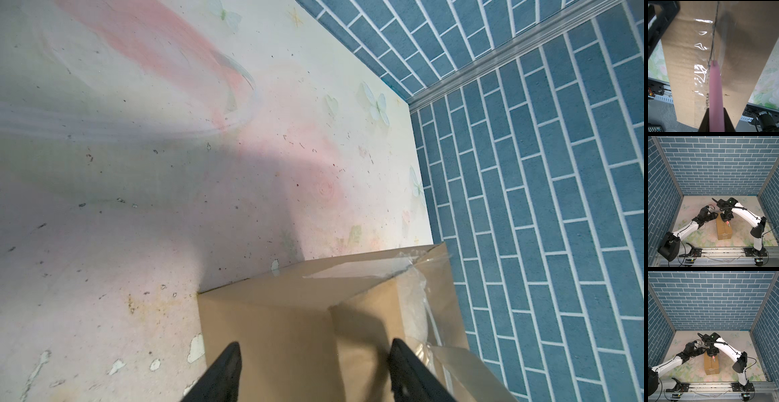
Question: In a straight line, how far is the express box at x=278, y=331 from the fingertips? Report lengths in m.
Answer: The gap is 0.019 meters.

